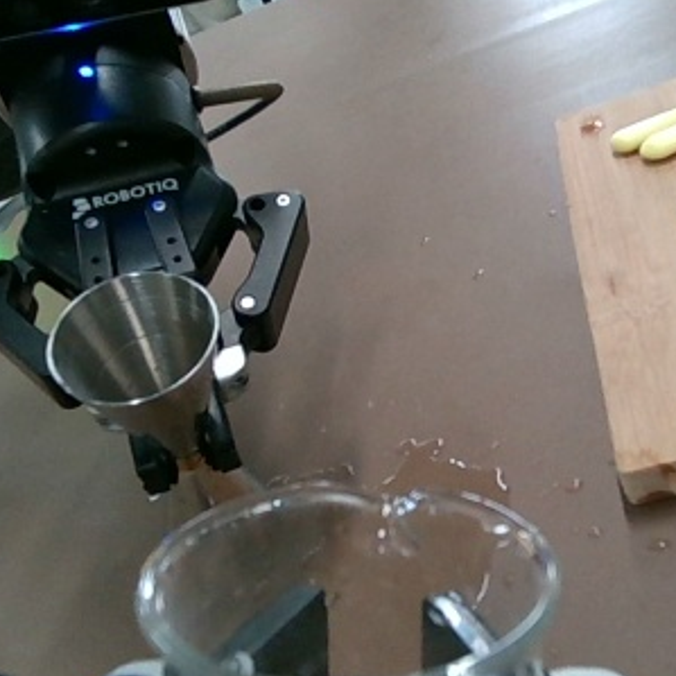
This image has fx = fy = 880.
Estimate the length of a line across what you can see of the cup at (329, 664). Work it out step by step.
Real span ~ 5.0 cm
Edges: (166, 664), (539, 664)
Apparent span = 539 - 166 = 373 px
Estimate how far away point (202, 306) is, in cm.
27.6
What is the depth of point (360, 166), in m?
0.700
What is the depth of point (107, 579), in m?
0.388
